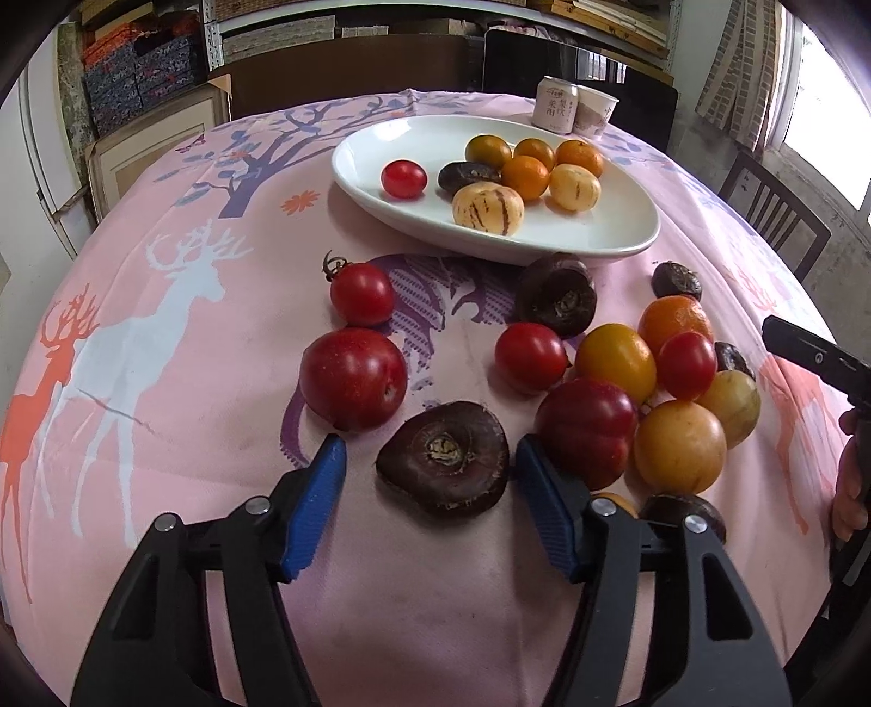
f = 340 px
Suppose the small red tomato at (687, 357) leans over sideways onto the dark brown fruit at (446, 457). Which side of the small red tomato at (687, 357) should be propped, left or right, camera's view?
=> Left
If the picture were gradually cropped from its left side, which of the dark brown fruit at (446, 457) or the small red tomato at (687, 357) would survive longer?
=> The small red tomato
